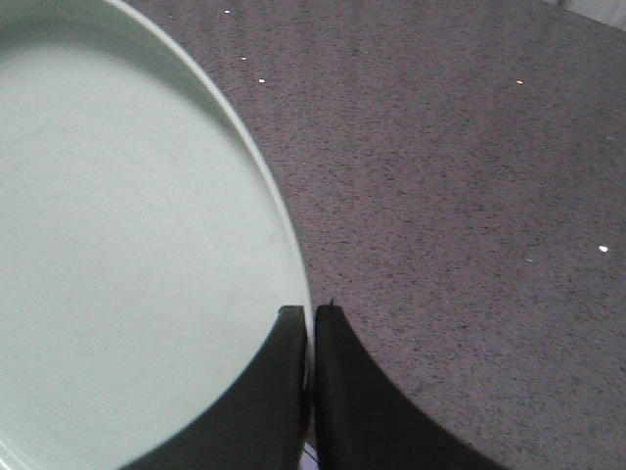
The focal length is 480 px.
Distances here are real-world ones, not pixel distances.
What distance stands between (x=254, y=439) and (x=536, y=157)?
0.51 m

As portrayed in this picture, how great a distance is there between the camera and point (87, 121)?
14.9cm

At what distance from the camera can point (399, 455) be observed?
0.199ft

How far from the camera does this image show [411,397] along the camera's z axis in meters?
0.36

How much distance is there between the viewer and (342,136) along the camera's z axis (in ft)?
1.71

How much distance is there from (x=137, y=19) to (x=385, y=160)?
0.39 metres

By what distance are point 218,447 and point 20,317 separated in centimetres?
13.9

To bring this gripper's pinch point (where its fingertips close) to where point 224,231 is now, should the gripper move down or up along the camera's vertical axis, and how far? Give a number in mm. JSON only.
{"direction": "up", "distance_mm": 26}

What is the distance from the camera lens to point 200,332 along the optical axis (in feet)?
0.49

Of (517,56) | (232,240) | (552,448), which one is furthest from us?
(517,56)

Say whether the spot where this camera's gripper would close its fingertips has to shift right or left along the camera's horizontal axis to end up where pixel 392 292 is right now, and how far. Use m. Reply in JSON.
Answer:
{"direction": "right", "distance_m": 0.070}

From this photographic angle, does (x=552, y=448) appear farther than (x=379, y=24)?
No

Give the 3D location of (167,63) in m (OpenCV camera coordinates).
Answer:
(-0.041, -0.044, 0.138)

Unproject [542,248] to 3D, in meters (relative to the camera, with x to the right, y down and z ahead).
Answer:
(0.207, 0.027, 0.435)

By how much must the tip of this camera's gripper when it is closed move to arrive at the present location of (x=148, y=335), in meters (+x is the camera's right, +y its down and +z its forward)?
(-0.052, 0.008, 0.035)

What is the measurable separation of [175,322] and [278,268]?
40 millimetres

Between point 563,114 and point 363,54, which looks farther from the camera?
point 363,54

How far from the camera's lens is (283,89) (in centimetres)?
56.7

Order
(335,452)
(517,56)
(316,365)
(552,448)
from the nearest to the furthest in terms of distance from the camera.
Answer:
(335,452) → (316,365) → (552,448) → (517,56)

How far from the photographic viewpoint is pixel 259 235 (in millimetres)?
140

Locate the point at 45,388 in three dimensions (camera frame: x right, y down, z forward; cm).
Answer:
(-9.3, 6.0, 17.1)

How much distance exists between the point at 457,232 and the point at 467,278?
48mm

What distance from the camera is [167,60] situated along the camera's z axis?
137mm

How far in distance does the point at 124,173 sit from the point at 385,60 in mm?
505

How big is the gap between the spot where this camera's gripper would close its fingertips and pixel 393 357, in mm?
281

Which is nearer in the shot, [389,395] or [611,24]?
[389,395]

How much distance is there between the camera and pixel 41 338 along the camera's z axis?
16.7 cm
